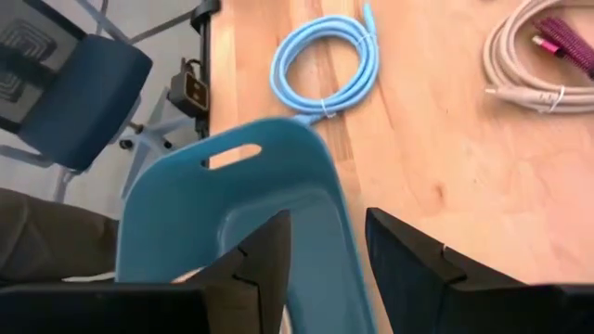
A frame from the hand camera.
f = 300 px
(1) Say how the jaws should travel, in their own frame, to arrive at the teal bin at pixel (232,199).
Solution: Left: 8.5 centimeters, down: 9.4 centimeters, forward: 20.7 centimeters.
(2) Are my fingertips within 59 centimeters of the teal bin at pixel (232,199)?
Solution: Yes.
